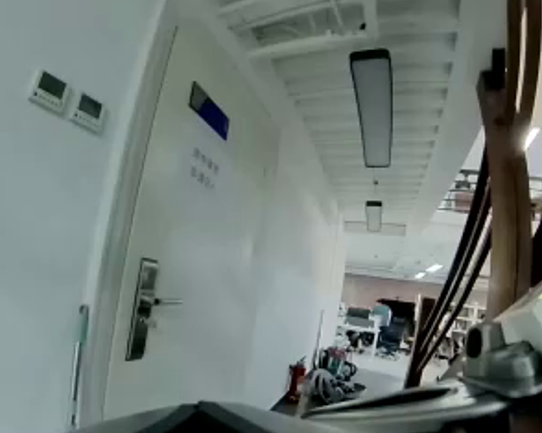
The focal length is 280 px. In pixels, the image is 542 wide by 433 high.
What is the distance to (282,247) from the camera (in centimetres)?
202.4

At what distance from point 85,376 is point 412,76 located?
2.37m

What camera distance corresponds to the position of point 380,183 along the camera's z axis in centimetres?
357.1

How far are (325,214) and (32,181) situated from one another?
328.9 cm

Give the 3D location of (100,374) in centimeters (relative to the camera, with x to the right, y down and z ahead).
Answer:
(-45.8, 43.5, 58.6)

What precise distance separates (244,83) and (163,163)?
772 millimetres

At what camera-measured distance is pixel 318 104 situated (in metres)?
2.28

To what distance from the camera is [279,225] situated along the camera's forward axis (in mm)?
1928

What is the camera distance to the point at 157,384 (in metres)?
0.82

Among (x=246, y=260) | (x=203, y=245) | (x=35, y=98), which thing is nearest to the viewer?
(x=35, y=98)

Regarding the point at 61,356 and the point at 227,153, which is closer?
the point at 61,356

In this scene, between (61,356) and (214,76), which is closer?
(61,356)

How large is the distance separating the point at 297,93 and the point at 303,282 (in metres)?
1.67

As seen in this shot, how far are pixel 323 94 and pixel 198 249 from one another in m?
1.69

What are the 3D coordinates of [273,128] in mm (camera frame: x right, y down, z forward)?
(28, -559, 1785)

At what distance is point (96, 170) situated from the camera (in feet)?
2.04

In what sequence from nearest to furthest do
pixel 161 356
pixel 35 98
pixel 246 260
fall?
pixel 35 98
pixel 161 356
pixel 246 260

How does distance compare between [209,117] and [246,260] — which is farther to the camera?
[246,260]

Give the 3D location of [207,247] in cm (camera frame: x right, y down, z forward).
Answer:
(-25.8, 12.6, 111.3)

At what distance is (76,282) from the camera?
552 mm

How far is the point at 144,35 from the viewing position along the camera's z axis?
0.77 meters

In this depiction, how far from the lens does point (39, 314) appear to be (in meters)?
0.45

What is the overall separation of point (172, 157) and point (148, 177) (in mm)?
138
